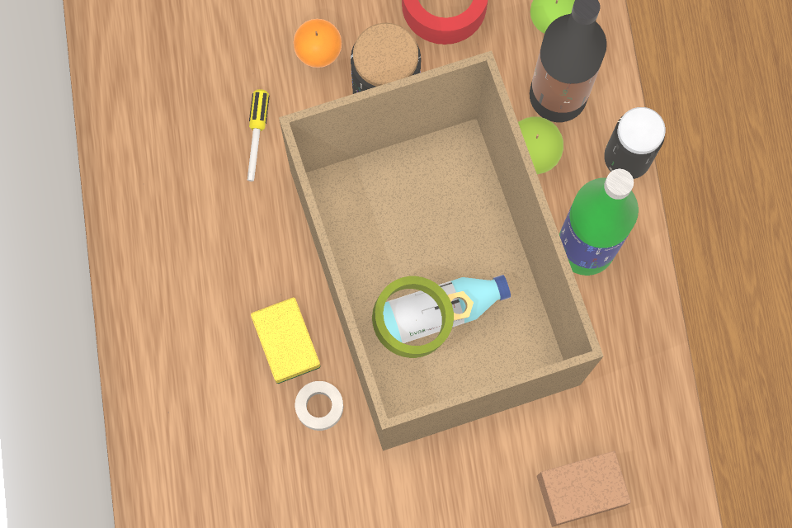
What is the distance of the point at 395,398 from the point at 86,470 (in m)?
0.40

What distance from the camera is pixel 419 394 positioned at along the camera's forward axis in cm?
196.3

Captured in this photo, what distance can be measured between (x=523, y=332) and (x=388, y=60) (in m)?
0.38

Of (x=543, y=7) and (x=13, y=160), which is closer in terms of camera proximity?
(x=13, y=160)

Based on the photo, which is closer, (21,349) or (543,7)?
(21,349)

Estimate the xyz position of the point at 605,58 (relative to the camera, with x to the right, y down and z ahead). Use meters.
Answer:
(0.274, -0.269, 2.066)

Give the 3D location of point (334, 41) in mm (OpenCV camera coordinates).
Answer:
(-79, -285, 2017)

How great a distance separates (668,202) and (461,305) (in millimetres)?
1021

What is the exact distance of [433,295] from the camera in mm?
1905

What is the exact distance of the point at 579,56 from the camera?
72.48 inches

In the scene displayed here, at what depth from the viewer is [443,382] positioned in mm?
1967

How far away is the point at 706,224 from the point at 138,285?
1.23 metres

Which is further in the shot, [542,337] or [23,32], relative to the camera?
[542,337]

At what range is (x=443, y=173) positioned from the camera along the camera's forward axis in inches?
79.80

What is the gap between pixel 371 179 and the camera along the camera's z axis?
2.02 meters

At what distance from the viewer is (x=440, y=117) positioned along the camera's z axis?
6.524 feet

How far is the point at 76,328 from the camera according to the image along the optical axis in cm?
184.6

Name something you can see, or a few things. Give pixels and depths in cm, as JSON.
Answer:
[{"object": "bottle", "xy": [426, 313], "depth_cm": 193.0}]
